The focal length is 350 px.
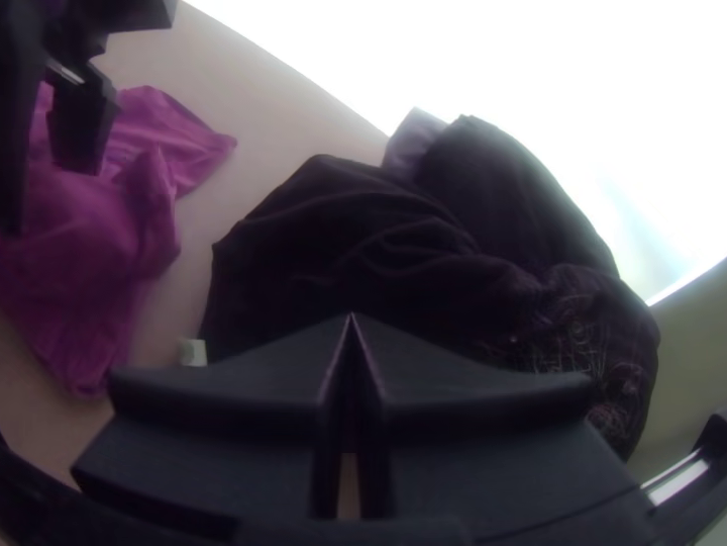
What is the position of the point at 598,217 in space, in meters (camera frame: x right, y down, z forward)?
(0.451, -0.091, 0.549)

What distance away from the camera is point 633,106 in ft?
1.259

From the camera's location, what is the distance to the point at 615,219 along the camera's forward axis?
53.2cm

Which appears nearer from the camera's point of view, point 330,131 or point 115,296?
point 115,296

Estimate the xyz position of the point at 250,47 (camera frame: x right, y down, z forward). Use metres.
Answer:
(-0.168, -0.331, 0.415)

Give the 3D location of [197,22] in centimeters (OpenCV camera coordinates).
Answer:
(-25.6, -37.6, 38.3)

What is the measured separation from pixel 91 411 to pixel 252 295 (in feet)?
0.486

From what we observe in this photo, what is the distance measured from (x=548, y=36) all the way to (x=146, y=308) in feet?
1.981

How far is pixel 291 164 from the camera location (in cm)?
35.2

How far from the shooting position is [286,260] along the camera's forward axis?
181mm

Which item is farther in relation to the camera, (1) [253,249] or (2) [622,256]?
(2) [622,256]

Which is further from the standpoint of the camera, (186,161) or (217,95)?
(217,95)

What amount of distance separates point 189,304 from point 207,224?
0.244 feet

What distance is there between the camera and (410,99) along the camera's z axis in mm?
546

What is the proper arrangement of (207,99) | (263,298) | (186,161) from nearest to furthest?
(263,298) < (186,161) < (207,99)

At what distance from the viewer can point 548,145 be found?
0.503m

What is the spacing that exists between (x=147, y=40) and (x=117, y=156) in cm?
24.0

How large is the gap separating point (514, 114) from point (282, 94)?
0.373 meters

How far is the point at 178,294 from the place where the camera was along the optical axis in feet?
0.777

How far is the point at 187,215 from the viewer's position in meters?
0.266

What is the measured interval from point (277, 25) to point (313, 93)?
0.206m

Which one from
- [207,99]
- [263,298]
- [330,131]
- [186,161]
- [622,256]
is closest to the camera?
[263,298]

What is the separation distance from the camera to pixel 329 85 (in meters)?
0.457
